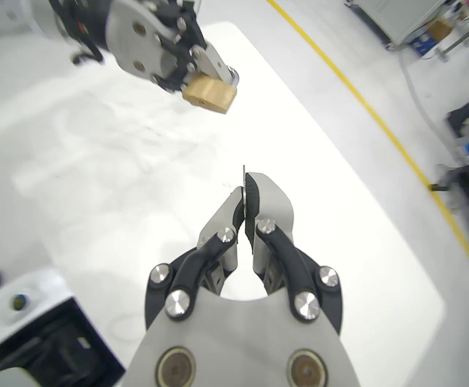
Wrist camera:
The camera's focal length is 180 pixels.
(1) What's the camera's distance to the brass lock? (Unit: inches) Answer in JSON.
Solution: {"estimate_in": 6.2}
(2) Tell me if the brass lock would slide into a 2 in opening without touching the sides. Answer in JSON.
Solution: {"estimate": true}
